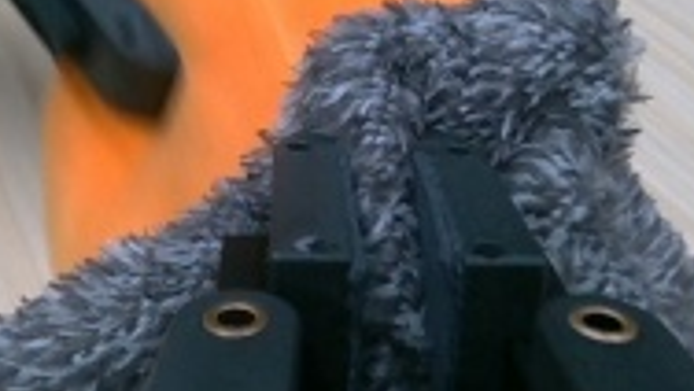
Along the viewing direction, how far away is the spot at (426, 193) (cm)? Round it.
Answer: Estimated at 9 cm.
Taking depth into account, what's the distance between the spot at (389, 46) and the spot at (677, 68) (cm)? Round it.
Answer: Approximately 24 cm.
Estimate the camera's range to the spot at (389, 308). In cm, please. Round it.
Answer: Around 9 cm.
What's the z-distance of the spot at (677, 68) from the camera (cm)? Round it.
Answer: The spot at (677, 68) sits about 31 cm away.
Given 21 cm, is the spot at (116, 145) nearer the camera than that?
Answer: Yep.
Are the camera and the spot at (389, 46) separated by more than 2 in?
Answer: Yep.
